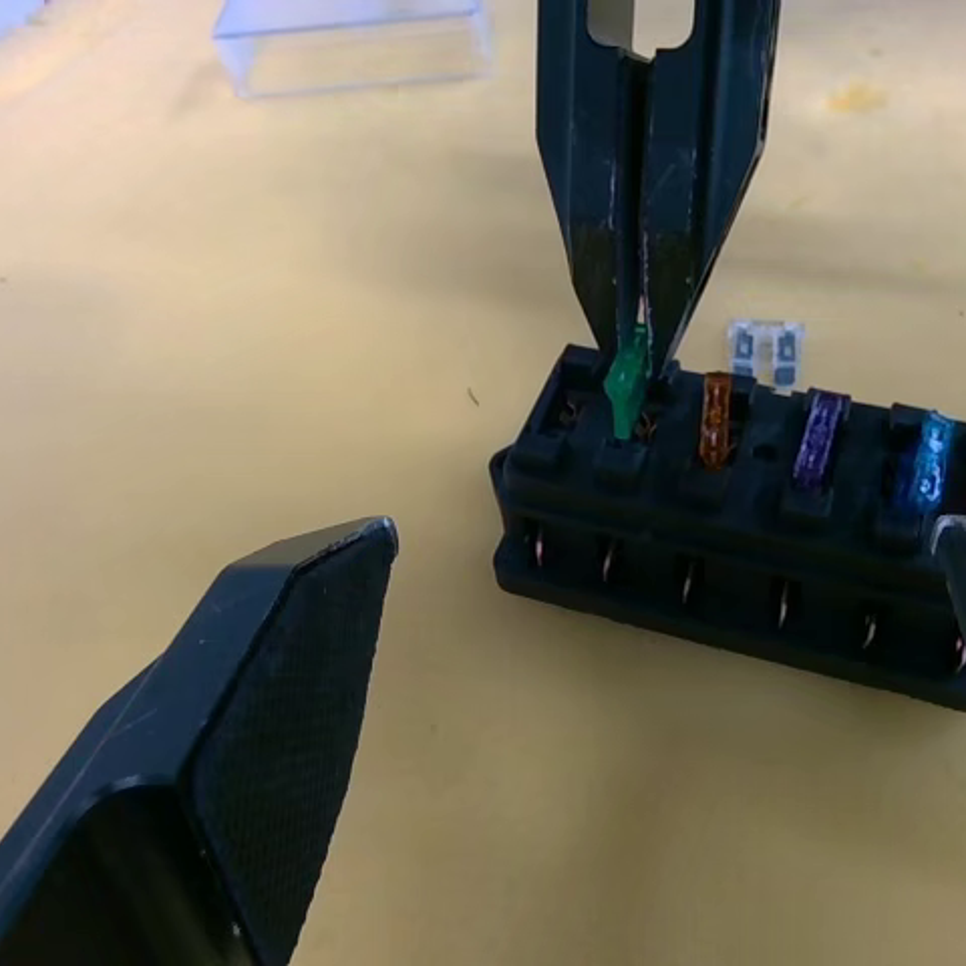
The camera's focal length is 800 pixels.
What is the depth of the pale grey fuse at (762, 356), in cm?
19.4
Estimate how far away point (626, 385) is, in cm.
13.9
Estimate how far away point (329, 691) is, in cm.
7.7
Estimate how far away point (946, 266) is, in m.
0.209
